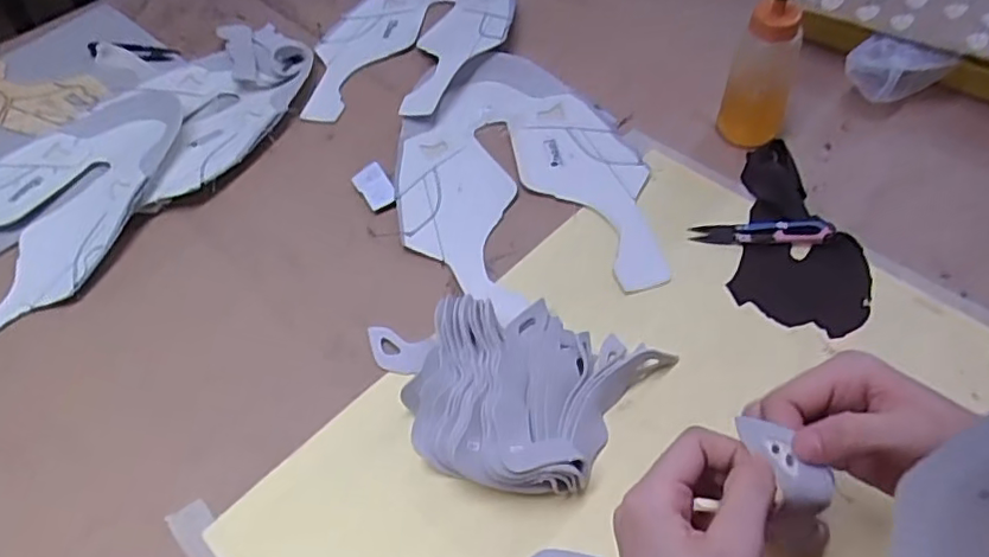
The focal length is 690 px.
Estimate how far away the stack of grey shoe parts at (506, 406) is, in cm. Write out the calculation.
Opposite edges: (376, 362), (677, 362)
Actual size ≈ 19.5 cm
Size in the image = 677 − 376 = 301 px
Distance from the camera = focal length × actual size ÷ size in the image = 690 × 19.5 ÷ 301 = 44.7 cm
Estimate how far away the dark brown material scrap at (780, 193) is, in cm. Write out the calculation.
Opposite edges: (746, 155), (867, 320)
Actual size ≈ 15.2 cm
Size in the image = √((867 − 746)² + (320 − 155)²) = 205 px
Distance from the camera = focal length × actual size ÷ size in the image = 690 × 15.2 ÷ 205 = 51.2 cm
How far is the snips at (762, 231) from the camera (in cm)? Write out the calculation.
Opposite edges: (689, 231), (835, 231)
Actual size ≈ 10.9 cm
Size in the image = 835 − 689 = 146 px
Distance from the camera = focal length × actual size ÷ size in the image = 690 × 10.9 ÷ 146 = 51.5 cm
